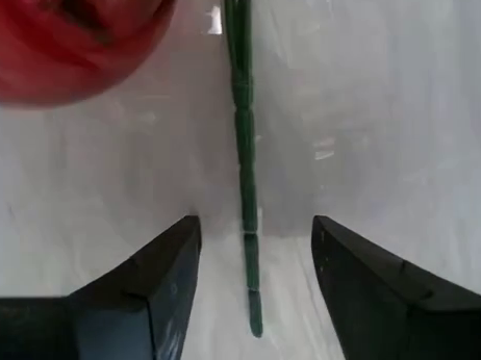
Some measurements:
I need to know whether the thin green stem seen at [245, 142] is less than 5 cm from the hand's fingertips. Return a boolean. true
